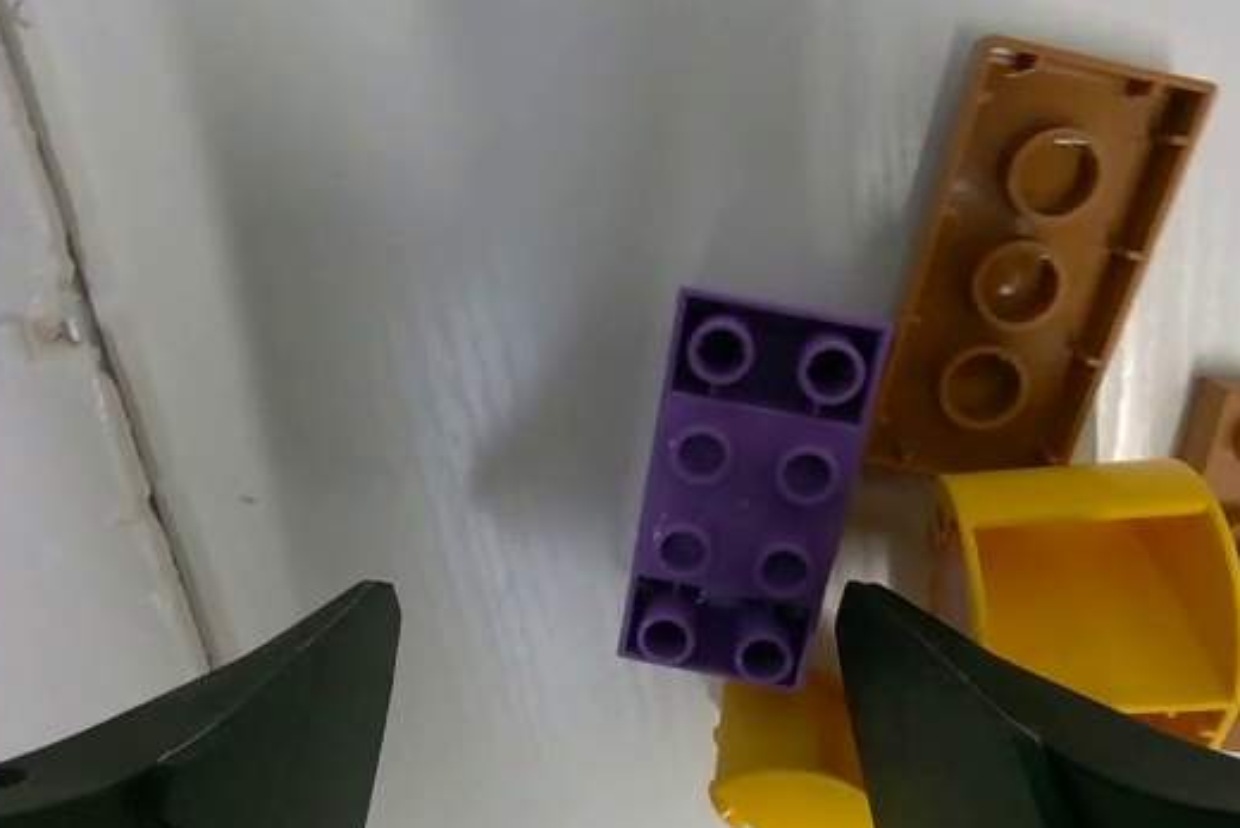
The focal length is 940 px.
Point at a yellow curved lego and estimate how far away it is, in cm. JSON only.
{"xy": [1095, 576], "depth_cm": 13.2}
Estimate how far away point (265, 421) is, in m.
0.172
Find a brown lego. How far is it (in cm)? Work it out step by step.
Position in the image: (1074, 144)
Edge pixels: (923, 240), (1129, 299)
Apparent size = √((1129 - 923)² + (299 - 240)²) = 214 px
Actual size ≈ 3.2 cm
Depth = focal length · actual size / apparent size = 940 · 3.2 / 214 = 14.1 cm
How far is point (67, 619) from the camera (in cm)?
19.1
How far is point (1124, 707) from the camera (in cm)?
11.7
